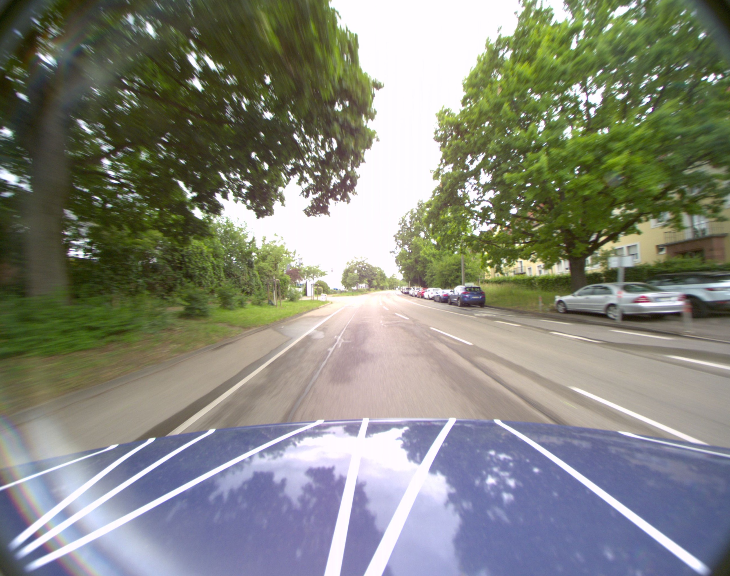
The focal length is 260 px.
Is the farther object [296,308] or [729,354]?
[296,308]

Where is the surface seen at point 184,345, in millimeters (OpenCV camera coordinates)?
(-4808, 1434, 6776)

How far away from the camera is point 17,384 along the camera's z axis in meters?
3.85

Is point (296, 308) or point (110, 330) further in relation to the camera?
point (296, 308)

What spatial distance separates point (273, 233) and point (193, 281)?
5722mm

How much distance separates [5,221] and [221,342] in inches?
357

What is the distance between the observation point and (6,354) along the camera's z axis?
13.7 ft

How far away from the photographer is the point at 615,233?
617 inches

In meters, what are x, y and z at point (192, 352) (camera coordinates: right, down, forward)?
(-4.40, 1.56, 6.48)

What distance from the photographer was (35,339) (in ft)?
14.2

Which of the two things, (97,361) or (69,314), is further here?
(69,314)

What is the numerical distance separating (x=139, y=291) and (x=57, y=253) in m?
8.42

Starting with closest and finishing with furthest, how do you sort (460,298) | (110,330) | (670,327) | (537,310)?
(110,330)
(670,327)
(537,310)
(460,298)

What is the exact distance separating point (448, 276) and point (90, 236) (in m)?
34.4

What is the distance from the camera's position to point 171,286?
14837 mm

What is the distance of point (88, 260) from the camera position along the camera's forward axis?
1122cm

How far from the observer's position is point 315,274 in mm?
27847

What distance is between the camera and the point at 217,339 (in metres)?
7.84

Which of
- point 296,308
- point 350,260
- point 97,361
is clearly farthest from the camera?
point 350,260

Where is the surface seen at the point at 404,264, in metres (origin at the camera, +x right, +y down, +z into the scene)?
(7.42, -5.16, 50.72)

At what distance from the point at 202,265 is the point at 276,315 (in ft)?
22.0

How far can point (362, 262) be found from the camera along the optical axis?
7475cm

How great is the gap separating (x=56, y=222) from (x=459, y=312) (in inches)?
672
